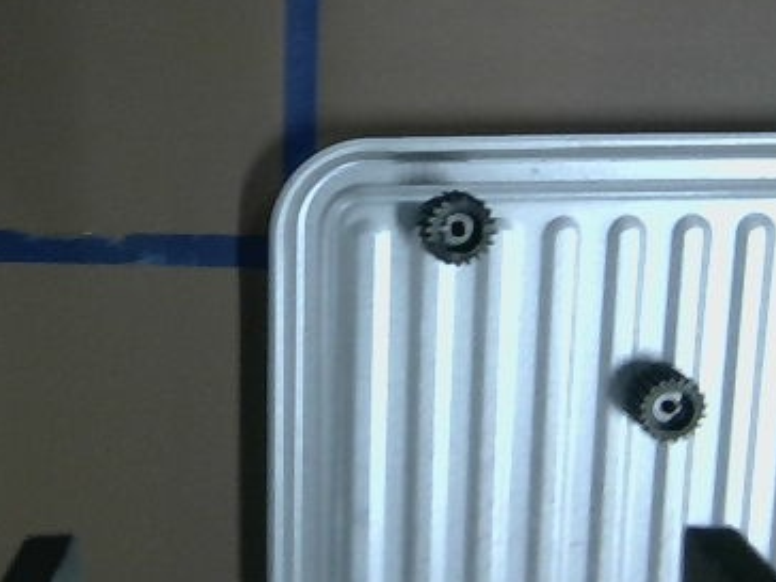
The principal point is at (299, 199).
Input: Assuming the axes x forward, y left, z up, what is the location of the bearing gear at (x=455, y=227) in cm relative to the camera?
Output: 29.0, -4.6, -0.8
